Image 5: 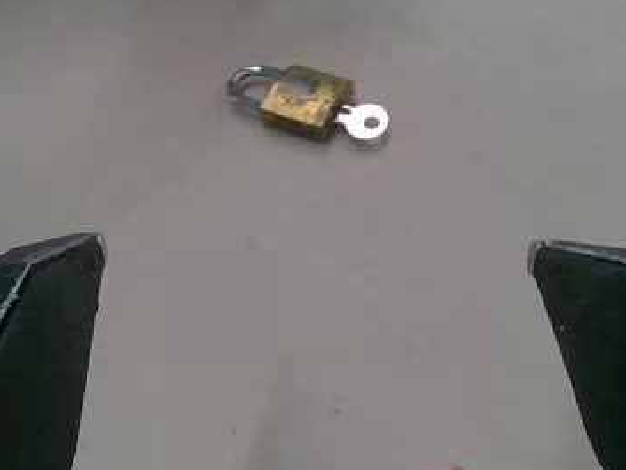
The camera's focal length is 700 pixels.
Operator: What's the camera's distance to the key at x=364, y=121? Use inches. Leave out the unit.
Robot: 8.8
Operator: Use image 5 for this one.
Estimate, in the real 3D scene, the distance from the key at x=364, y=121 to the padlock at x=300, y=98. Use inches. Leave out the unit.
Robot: 0.9
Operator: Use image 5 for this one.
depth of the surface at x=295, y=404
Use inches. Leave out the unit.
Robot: 6.7
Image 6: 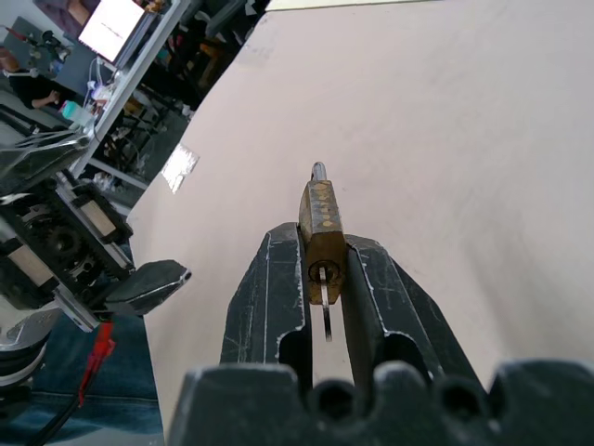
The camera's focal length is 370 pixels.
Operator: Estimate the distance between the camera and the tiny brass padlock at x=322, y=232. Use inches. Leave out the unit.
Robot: 3.4
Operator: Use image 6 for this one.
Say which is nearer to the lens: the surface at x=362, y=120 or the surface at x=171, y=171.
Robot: surface at x=362, y=120
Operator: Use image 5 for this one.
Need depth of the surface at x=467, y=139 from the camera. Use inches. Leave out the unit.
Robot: 8.7
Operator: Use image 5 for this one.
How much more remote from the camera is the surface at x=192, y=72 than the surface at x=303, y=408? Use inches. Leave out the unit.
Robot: 3.1
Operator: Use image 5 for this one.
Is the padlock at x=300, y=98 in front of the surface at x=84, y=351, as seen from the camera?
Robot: No
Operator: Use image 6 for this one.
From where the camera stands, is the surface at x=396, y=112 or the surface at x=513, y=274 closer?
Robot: surface at x=513, y=274
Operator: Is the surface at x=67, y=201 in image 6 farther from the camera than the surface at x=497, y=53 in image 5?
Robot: No
